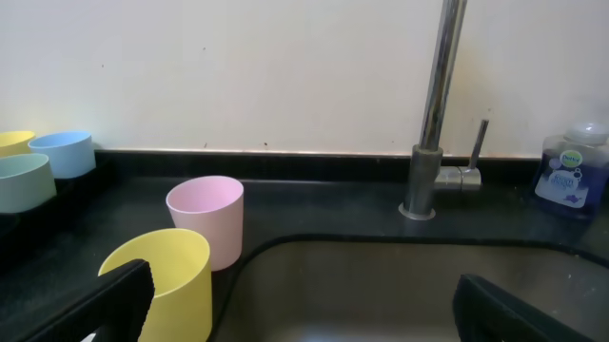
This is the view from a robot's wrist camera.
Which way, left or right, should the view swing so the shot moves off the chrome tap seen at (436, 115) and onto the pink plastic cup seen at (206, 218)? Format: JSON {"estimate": "left"}
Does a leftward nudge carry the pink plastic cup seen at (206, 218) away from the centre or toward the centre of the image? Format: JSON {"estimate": "away from the centre"}
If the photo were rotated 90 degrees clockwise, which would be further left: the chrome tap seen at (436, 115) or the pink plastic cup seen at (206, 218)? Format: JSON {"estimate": "the pink plastic cup"}
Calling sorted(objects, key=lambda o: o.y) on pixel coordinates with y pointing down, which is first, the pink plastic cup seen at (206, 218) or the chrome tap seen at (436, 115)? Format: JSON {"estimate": "the chrome tap"}
